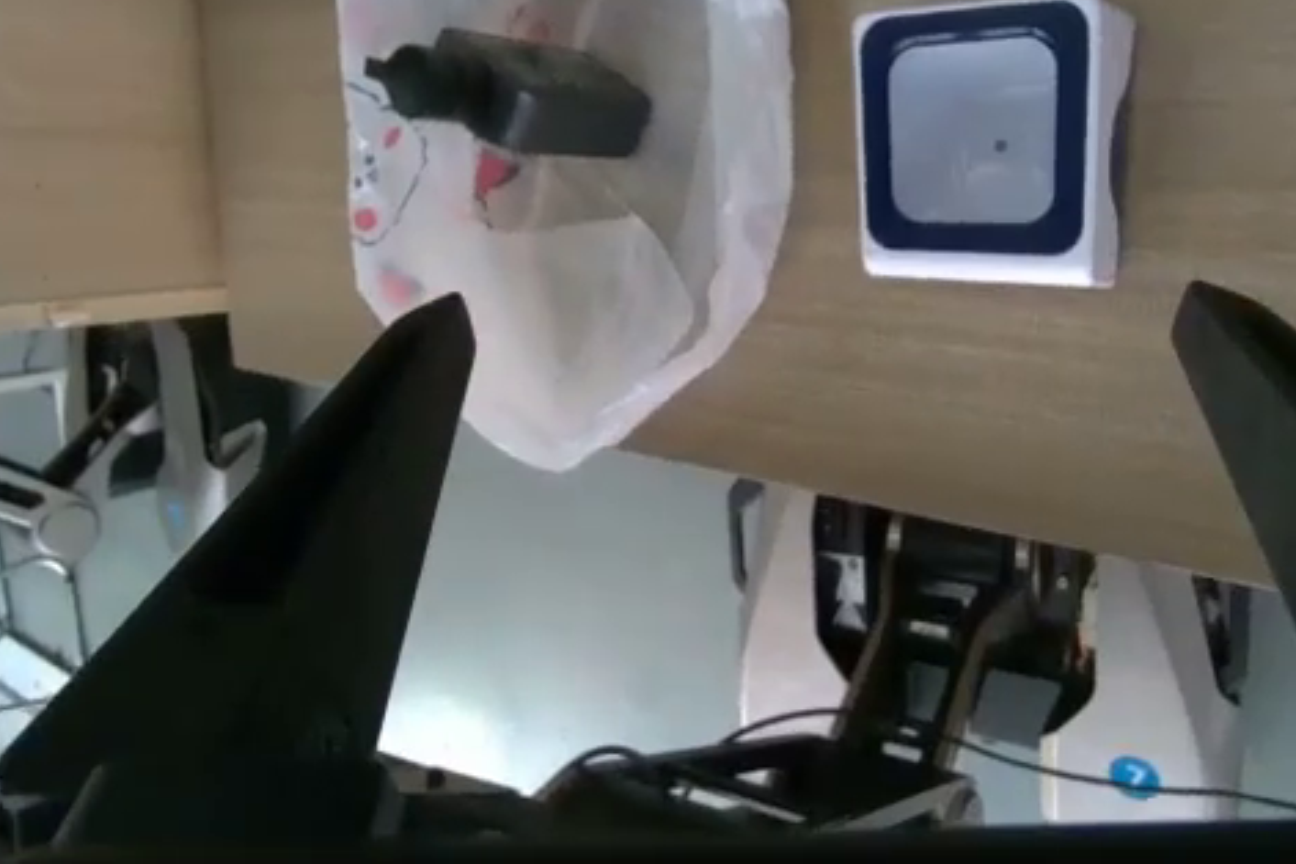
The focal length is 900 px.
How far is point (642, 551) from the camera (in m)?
1.525
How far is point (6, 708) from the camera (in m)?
2.369
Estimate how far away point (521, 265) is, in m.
0.523
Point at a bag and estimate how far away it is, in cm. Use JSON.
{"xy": [601, 254], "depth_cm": 50.6}
